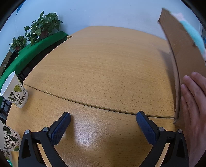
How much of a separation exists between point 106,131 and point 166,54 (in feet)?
1.27

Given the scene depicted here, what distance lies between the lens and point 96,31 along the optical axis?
1.360ft

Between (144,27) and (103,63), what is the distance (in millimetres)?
733

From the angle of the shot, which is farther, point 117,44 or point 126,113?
point 117,44

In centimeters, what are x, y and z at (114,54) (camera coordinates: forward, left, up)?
(20.3, -3.3, 9.6)

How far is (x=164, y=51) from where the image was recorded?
26.0 cm

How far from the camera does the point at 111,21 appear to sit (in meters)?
0.55

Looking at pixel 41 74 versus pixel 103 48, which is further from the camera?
pixel 103 48

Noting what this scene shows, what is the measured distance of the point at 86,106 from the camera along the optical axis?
113 millimetres

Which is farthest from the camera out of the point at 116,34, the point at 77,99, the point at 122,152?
the point at 116,34

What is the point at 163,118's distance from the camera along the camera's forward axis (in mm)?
95

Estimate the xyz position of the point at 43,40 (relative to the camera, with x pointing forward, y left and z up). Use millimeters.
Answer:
(500, 593, 483)

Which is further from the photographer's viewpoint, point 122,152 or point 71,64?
point 71,64

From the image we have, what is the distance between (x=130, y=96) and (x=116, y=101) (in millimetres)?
27

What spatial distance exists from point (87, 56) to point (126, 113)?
167mm

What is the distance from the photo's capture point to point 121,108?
0.11 m

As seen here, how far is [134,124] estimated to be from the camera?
0.10m

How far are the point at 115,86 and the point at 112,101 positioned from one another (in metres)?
0.03

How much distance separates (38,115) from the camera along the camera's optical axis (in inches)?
3.91

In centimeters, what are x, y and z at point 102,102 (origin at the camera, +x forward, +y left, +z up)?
(11.8, 0.1, -2.0)

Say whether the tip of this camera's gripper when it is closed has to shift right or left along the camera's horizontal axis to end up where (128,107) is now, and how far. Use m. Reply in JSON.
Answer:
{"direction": "right", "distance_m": 0.039}

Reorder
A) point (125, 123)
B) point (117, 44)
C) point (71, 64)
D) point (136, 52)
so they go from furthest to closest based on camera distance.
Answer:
point (117, 44)
point (136, 52)
point (71, 64)
point (125, 123)

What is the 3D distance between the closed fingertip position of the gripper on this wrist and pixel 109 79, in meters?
0.05

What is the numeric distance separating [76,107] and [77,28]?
3.001 feet

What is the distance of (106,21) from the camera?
0.55m

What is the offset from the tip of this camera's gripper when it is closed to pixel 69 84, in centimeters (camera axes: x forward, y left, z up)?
(0.8, 6.2, 4.2)

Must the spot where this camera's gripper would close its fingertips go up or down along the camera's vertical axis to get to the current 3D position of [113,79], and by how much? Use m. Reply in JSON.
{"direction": "up", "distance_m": 0.051}
